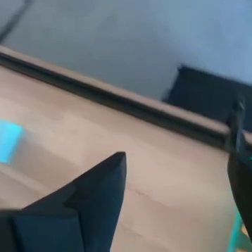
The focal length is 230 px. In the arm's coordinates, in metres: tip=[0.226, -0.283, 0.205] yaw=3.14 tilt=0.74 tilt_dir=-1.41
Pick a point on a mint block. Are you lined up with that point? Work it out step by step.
Mint block: at (0, 141)
Where the gripper would land if lowered vertically: (189, 196)
Offset right in the image: about -0.284 m
Offset up in the image: about 0.081 m
Image right, in the arm's axes = (cos(yaw), sin(yaw)) = (cos(3.14), sin(3.14)) = (-1.000, 0.002)
Image up, in the arm's axes = (-sin(yaw), cos(yaw)) = (-0.002, -1.000)
Move = offset right * image right + offset up * image up = -0.284 * (-1.000, 0.002) + 0.081 * (-0.002, -1.000) = (0.284, -0.082) m
New position = tip + move = (0.226, -0.283) + (0.284, -0.082) = (0.510, -0.365) m
Length of the move = sqrt(0.284^2 + (-0.082)^2) = 0.296 m
Lined up (within 0.02 m)? 0.296 >= 0.02, so no
